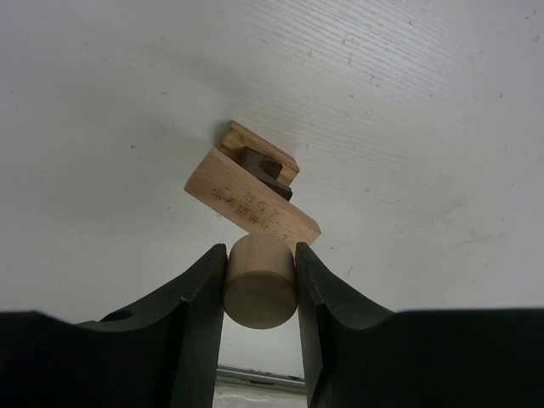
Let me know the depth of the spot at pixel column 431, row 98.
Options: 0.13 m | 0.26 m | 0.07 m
0.26 m
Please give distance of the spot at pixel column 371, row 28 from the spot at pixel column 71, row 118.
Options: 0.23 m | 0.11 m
0.23 m
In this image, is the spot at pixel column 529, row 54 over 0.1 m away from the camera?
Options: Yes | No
Yes
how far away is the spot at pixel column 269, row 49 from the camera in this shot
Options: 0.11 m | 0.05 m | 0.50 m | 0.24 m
0.24 m
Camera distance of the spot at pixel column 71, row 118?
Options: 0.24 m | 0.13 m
0.24 m
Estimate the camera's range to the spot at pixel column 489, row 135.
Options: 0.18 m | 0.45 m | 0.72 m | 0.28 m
0.28 m
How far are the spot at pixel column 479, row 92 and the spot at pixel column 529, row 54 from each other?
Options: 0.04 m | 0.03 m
0.04 m
